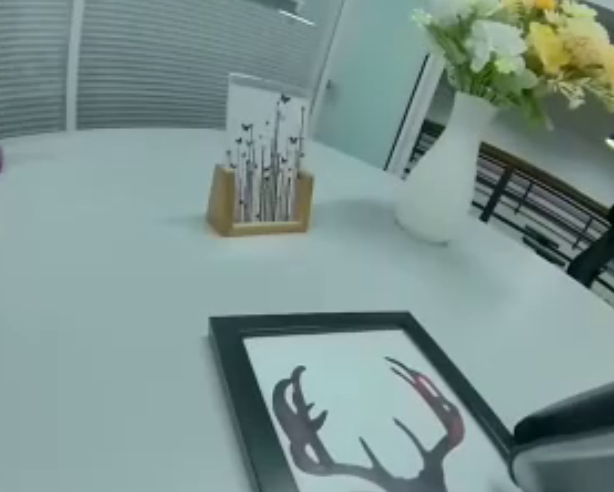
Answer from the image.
> How much farther off is pixel 298,151 than pixel 176,320, in meters?
~0.16 m
> Next: pixel 504,302 or pixel 393,116, which is closer to the camera?
pixel 504,302
> Distance of pixel 349,80 from the lens, in meters?
~1.96 m
> what is distance of pixel 380,69 to the camera
Report lengths in meters.
~2.05 m
> What's the depth of pixel 610,213 in this frame, in meters?
~1.34 m
